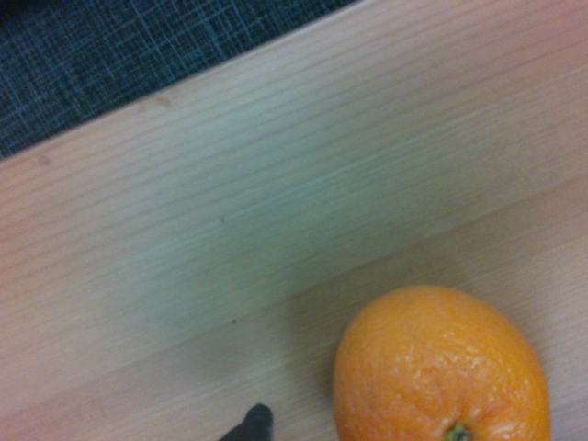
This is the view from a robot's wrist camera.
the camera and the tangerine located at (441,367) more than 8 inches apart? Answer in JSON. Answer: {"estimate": false}
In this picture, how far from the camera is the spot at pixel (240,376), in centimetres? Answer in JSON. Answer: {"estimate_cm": 15.6}
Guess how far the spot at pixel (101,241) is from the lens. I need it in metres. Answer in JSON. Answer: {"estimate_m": 0.152}
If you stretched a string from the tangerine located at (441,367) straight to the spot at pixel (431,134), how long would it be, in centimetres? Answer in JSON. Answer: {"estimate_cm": 6.5}
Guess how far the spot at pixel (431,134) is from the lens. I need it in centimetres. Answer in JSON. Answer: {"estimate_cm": 14.9}
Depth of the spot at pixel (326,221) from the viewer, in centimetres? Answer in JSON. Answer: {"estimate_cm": 15.1}
